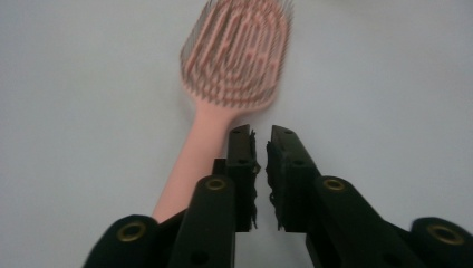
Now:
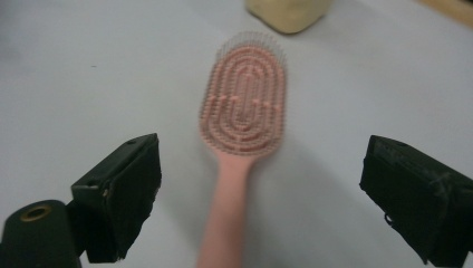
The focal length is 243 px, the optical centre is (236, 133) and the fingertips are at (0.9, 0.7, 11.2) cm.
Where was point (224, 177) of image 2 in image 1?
[201, 126]
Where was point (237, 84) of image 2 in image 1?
[230, 31]
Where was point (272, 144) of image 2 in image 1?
[261, 100]
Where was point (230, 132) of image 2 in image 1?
[215, 81]
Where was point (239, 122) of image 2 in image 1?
[227, 71]
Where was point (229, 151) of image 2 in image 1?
[210, 100]
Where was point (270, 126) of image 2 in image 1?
[263, 80]
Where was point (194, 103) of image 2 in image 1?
[177, 44]
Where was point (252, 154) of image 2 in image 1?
[236, 107]
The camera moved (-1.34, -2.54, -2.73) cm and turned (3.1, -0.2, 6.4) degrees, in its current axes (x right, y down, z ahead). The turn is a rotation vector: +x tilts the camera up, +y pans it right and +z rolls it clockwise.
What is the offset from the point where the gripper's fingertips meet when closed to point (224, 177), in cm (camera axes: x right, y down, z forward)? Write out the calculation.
In image 1: (201, 126)
Lens distortion: small
Without the rotation = (201, 126) rotated by (-3.1, 0.2, -6.4) degrees = (202, 143)
Disparity in y = 143 − 177 = -34 px
Pixels from centre = 143 − 133 = 10 px
Depth = (focal length × move down − pixels from centre × move ahead) / disparity = (243 × (-2.54) − 10 × (-2.73)) / (-34) = (-617.22 − (-27.3)) / (-34) = -589.92 / (-34) = 17.4 cm
Right of the camera = (x − centre x) × depth / focal length = (224 − 236) × 17.4 / 243 = -0.9 cm
Down from the camera = (y − centre y) × depth / focal length = (177 − 133) × 17.4 / 243 = 3.2 cm
Offset = (right, down, depth) − fingertips = (-0.9, 3.2, 17.4) − (0.9, 0.7, 11.2) = (-1.8, 2.5, 6.2) cm
Between the fingers? no
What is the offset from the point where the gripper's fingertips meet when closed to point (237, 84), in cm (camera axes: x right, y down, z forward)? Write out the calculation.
In image 1: (230, 31)
Lens distortion: small
Without the rotation = (230, 31) rotated by (-3.1, 0.2, -6.4) degrees = (221, 47)
Disparity in y = 47 − 84 = -37 px
Pixels from centre = 47 − 133 = -86 px
Depth = (focal length × move down − pixels from centre × move ahead) / disparity = (243 × (-2.54) − (-86) × (-2.73)) / (-37) = (-617.22 − 234.78) / (-37) = -852 / (-37) = 23.0 cm
Right of the camera = (x − centre x) × depth / focal length = (237 − 236) × 23.0 / 243 = 0.1 cm
Down from the camera = (y − centre y) × depth / focal length = (84 − 133) × 23.0 / 243 = -4.6 cm
Offset = (right, down, depth) − fingertips = (0.1, -4.6, 23.0) − (0.9, 0.7, 11.2) = (-0.8, -5.3, 11.8) cm
Between the fingers? no
